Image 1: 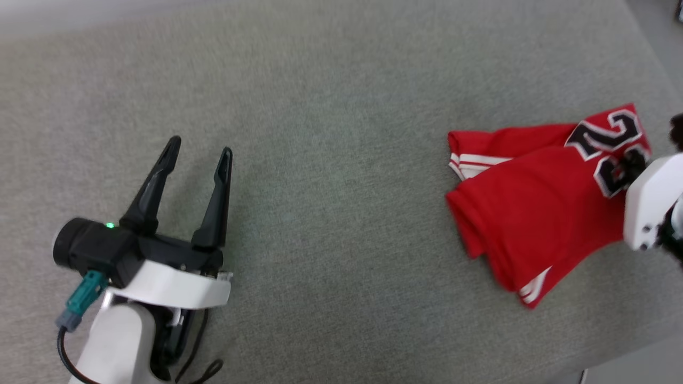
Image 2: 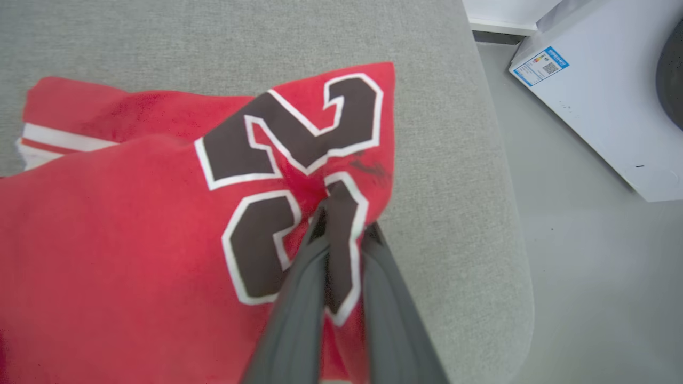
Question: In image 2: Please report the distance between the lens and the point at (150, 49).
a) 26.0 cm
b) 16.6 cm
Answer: b) 16.6 cm

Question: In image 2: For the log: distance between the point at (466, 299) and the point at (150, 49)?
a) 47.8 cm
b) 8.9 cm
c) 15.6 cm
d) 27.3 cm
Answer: d) 27.3 cm

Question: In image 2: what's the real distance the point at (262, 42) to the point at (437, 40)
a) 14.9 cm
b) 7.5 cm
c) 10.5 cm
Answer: a) 14.9 cm

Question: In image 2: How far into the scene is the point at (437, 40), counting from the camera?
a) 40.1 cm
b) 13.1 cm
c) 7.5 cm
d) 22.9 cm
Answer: d) 22.9 cm

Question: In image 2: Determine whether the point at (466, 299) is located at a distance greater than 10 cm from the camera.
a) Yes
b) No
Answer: a) Yes

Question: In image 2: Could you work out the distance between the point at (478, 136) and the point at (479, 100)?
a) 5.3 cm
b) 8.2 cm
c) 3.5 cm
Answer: c) 3.5 cm

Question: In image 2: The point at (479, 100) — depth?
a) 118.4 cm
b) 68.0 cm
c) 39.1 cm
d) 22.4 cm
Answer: d) 22.4 cm

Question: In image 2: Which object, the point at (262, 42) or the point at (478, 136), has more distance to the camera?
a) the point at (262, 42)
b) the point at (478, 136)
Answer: b) the point at (478, 136)

